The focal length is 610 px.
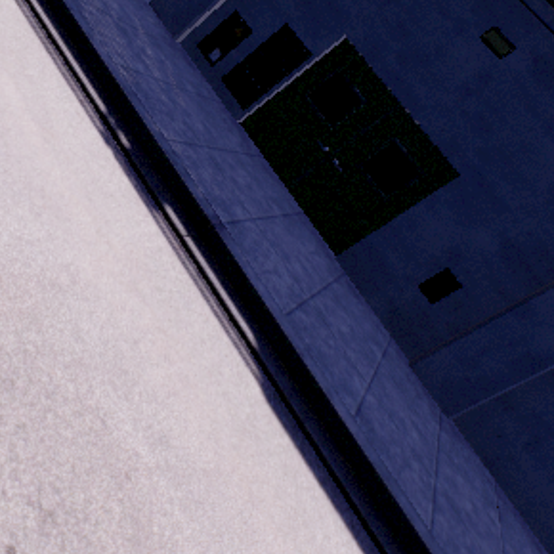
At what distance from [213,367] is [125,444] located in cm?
167

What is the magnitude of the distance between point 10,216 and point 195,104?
5.84 meters

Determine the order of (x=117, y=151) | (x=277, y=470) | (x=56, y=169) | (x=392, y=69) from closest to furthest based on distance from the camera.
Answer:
(x=56, y=169) → (x=277, y=470) → (x=117, y=151) → (x=392, y=69)

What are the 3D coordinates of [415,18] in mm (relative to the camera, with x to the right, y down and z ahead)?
(2230, -4303, 10210)

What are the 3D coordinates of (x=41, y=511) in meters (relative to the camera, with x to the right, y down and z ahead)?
(-1.22, 1.18, 3.17)

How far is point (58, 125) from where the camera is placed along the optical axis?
5618 mm

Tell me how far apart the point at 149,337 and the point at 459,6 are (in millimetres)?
8016

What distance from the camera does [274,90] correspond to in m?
10.9

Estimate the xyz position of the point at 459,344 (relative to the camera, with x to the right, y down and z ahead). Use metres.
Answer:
(2.67, 0.93, 10.60)

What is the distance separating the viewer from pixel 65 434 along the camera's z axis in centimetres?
360

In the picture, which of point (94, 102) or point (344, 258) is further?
point (344, 258)

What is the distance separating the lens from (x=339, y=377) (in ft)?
24.7

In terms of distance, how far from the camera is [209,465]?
4748mm

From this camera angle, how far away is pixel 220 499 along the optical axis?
4.64 metres

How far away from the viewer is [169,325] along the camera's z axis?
17.6ft

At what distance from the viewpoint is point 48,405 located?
3585 millimetres

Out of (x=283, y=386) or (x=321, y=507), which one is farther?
(x=283, y=386)

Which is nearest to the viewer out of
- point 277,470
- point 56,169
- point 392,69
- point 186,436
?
point 186,436

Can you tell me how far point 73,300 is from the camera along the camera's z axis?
4332 mm

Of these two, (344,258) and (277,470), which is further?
(344,258)

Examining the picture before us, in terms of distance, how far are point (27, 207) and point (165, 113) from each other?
3.82 meters

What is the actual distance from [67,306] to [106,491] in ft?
4.13

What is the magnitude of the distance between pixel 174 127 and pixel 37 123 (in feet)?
9.11
